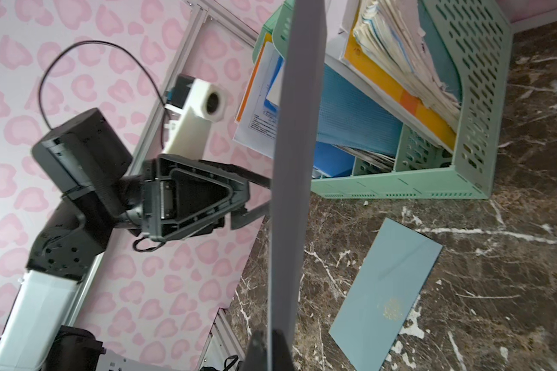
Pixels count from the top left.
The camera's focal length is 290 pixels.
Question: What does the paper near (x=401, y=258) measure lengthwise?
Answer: around 22.1 centimetres

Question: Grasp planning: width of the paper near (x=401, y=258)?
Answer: Something like 10.3 centimetres.

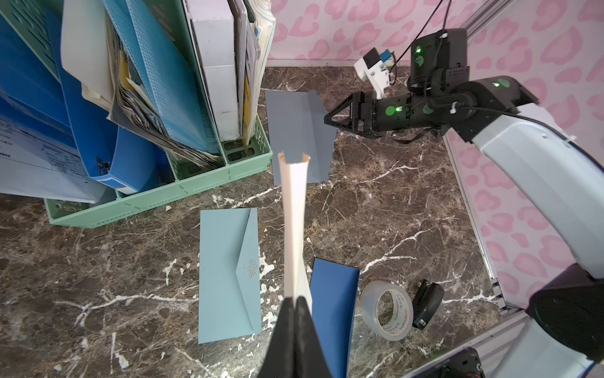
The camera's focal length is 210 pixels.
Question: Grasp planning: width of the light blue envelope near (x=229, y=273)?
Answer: Something like 10.8 centimetres.

